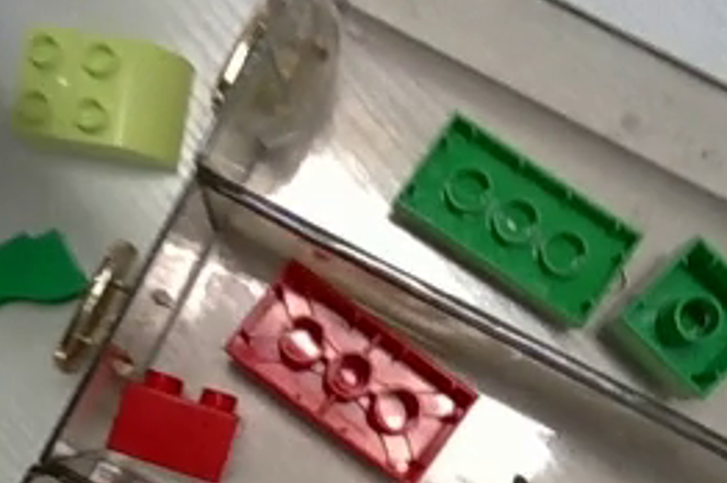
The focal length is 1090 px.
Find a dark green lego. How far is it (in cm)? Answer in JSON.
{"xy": [473, 198], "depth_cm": 31.2}
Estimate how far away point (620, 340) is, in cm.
30.4
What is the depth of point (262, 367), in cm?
29.8
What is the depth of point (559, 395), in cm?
30.7
